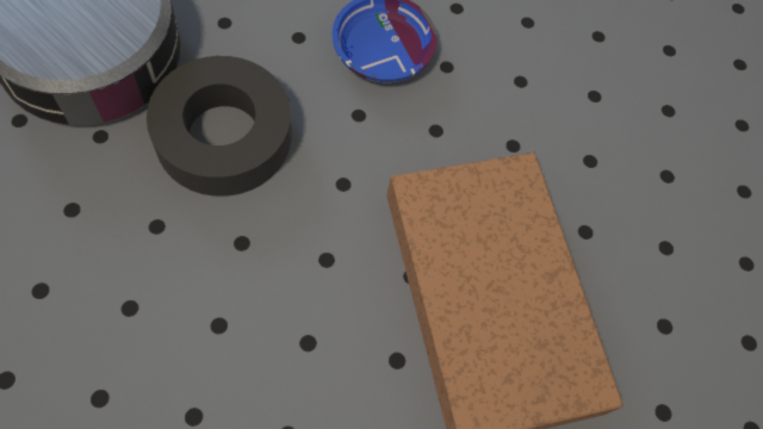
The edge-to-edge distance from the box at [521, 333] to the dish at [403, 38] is 5 centimeters.
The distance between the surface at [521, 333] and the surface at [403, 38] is 16 centimeters.
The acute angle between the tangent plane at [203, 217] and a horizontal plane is 0°.
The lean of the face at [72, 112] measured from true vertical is 0°.
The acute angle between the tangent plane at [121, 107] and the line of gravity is 0°.
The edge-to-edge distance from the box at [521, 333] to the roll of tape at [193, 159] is 5 centimeters.
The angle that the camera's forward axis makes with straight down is 25°.
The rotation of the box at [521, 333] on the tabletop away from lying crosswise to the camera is 77°.
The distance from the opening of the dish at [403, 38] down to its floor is 1 centimeter.
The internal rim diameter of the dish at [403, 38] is 5 centimeters.
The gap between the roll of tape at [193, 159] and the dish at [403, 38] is 3 centimeters.
